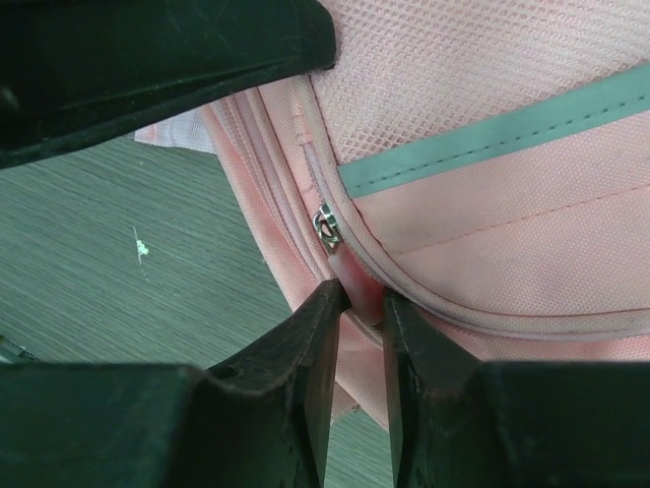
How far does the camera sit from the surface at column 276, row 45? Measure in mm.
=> Estimated at 106 mm.
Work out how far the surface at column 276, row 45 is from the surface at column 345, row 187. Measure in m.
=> About 0.041 m.
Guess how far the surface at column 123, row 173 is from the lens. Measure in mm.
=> Roughly 292 mm.
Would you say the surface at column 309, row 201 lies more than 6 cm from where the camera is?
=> yes
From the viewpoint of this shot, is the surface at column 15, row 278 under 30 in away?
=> yes
